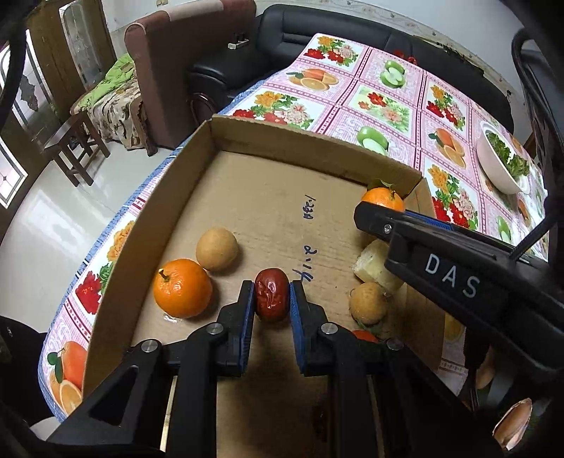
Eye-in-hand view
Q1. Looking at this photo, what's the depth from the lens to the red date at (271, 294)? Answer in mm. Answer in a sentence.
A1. The red date at (271, 294) appears at a camera distance of 112 mm.

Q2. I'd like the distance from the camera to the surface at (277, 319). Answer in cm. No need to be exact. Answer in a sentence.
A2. Seen from the camera, the surface at (277, 319) lies at a depth of 11 cm.

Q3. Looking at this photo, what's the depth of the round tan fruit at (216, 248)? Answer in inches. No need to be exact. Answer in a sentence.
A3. The round tan fruit at (216, 248) lies at roughly 5 in from the camera.

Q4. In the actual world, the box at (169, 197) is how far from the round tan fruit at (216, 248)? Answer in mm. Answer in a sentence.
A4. The Euclidean distance from the box at (169, 197) to the round tan fruit at (216, 248) measures 58 mm.

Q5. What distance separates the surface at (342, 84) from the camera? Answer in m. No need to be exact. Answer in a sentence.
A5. Looking through the camera, the surface at (342, 84) is about 0.28 m away.

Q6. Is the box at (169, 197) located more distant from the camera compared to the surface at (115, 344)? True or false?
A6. true

